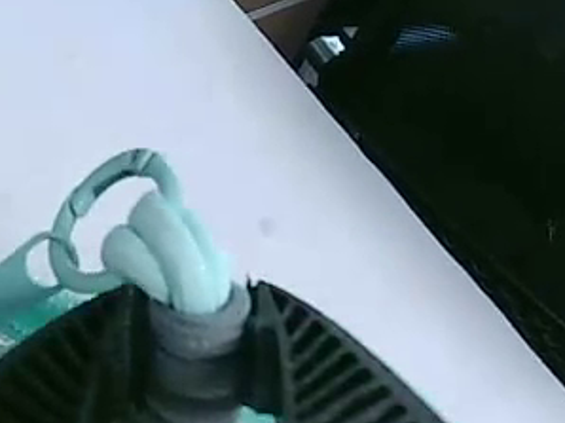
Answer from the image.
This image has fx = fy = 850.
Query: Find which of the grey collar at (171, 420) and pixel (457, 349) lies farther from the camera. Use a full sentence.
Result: Of the pair the grey collar at (171, 420) and pixel (457, 349), the one farther out is pixel (457, 349).
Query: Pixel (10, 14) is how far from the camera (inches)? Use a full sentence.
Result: Pixel (10, 14) appears at a camera distance of 18.9 in.
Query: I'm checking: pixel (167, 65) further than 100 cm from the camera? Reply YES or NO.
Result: NO
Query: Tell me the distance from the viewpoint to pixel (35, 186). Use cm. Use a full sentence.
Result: From the lens, pixel (35, 186) is about 42.2 cm away.
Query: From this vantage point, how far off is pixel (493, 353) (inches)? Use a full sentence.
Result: Pixel (493, 353) appears at a camera distance of 21.9 in.
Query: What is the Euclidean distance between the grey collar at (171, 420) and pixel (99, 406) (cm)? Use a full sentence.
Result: A straight line from the grey collar at (171, 420) to pixel (99, 406) would be 1.8 cm long.
